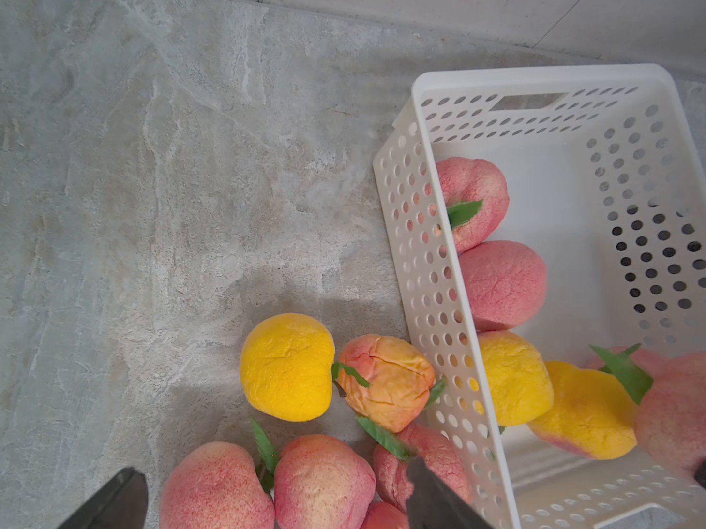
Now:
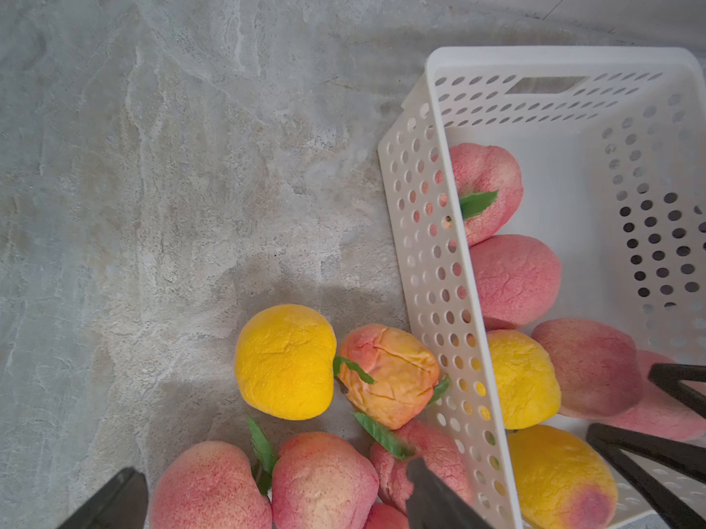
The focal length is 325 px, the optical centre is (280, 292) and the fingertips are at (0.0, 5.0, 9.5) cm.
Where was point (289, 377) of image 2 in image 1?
[290, 379]
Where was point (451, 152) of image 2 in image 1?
[438, 165]
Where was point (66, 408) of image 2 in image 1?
[84, 409]
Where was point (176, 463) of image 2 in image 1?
[185, 461]
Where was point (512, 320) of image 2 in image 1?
[503, 321]
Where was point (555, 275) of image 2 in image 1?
[541, 277]
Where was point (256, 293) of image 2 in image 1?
[261, 304]
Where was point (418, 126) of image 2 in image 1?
[408, 143]
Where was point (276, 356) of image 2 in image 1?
[278, 360]
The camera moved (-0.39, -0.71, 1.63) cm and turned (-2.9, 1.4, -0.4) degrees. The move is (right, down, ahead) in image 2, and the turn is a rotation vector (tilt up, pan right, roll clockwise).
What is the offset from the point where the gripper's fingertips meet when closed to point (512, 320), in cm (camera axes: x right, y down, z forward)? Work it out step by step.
Match in image 1: (503, 321)
Lens distortion: small
Corrected for the turn = (503, 321) rotated by (2.9, -1.4, 0.4) degrees = (491, 306)
Shift in x = 491 - 512 = -21 px
Pixels from centre = 491 - 280 = 211 px
Depth = (focal length × move right - pixels from centre × move ahead) / shift = (325 × (-0.39) - 211 × 1.63) / (-21) = (-126.75 - 343.93) / (-21) = -470.68 / (-21) = 22.4 cm
Right of the camera = (x - centre x) × depth / focal length = (512 - 280) × 22.4 / 325 = 16.0 cm
Down from the camera = (y - centre y) × depth / focal length = (320 - 292) × 22.4 / 325 = 1.9 cm
Offset = (right, down, depth) - fingertips = (16.0, 1.9, 22.4) - (0.0, 5.0, 9.5) = (16.0, -3.1, 12.9) cm
Between the fingers? no
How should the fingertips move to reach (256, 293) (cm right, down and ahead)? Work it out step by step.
Match in image 1: (261, 304)
Lens distortion: small
Corrected for the turn = (261, 304) rotated by (2.9, -1.4, 0.4) degrees = (253, 287)
Shift in y = 287 - 293 = -6 px, too small to triangulate
Depth by eye ≈ 25.2 cm
Right of the camera = (x - centre x) × depth / focal length = (256 - 280) × 25.2 / 325 = -1.9 cm
Down from the camera = (y - centre y) × depth / focal length = (293 - 292) × 25.2 / 325 = 0.1 cm
Offset = (right, down, depth) - fingertips = (-1.9, 0.1, 25.2) - (0.0, 5.0, 9.5) = (-1.9, -4.9, 15.7) cm
Between the fingers? no
